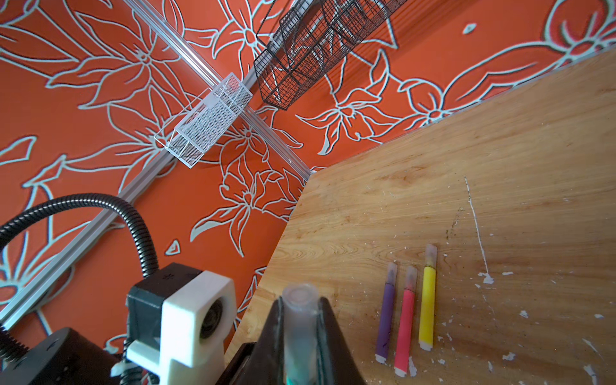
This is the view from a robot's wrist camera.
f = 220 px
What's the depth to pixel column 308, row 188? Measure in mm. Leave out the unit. 829
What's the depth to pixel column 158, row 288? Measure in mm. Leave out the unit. 111
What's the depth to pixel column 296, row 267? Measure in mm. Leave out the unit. 577
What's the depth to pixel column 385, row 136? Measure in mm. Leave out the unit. 650
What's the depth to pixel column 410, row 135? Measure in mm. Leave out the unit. 566
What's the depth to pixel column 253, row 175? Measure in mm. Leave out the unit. 787
